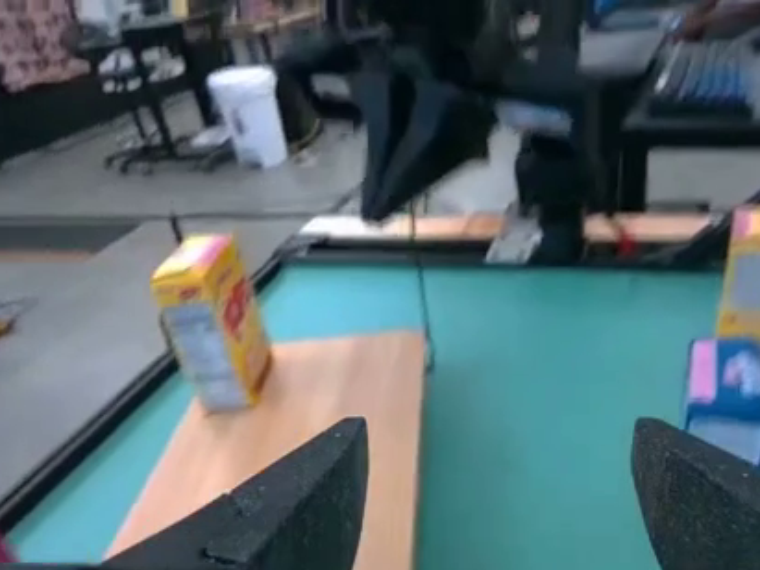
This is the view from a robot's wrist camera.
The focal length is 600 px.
Next: overall length of the yellow box seen at (202, 285). (in inches) Return JSON.
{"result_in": 5.3}
Would you say the small blue cardboard cereal box seen at (727, 404) or the yellow box seen at (202, 285) is farther from the camera? Return JSON.
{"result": "yellow box"}
Before I do anything, I need to know how wide the yellow box seen at (202, 285) is. (in inches) Return JSON.
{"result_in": 2.8}
